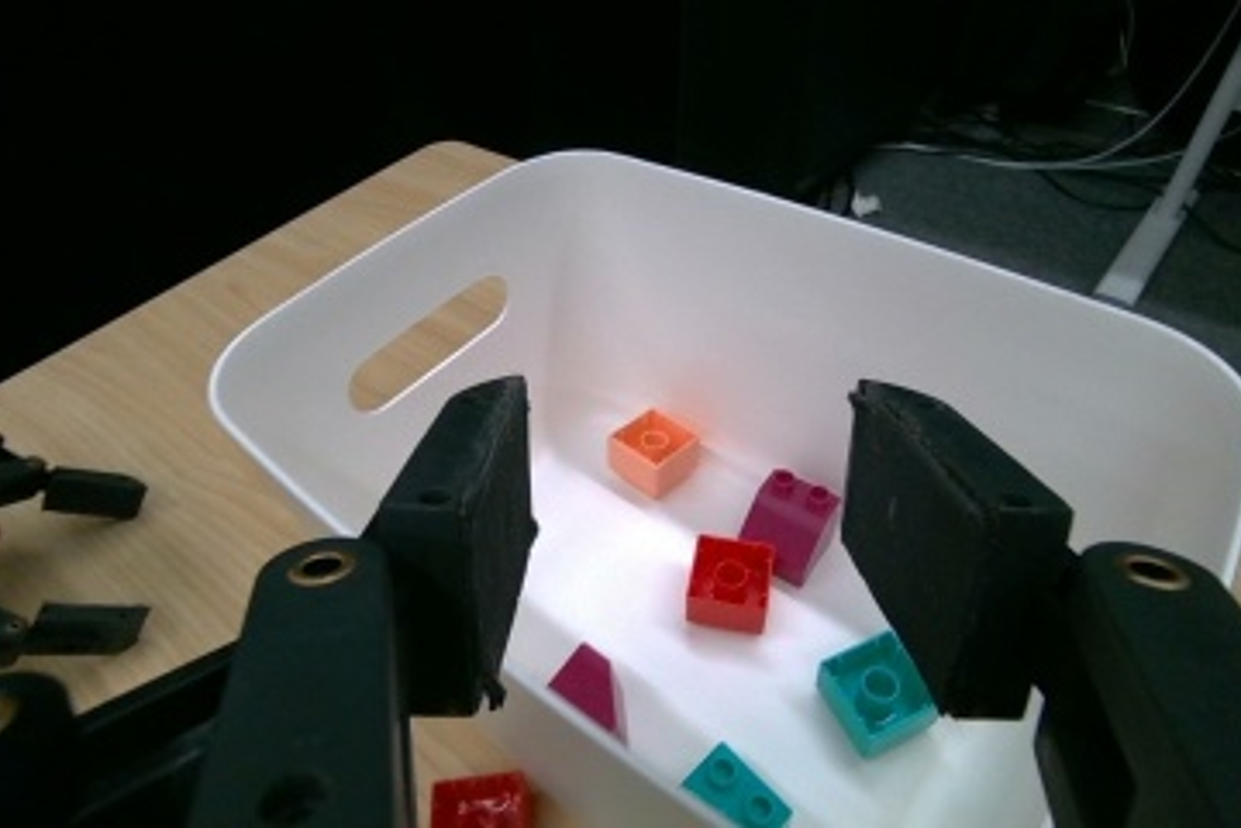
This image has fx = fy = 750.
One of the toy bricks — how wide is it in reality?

The estimated width of one of the toy bricks is 0.032 m.

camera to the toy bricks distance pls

Along the camera's viewing axis, the toy bricks are 0.309 m out.

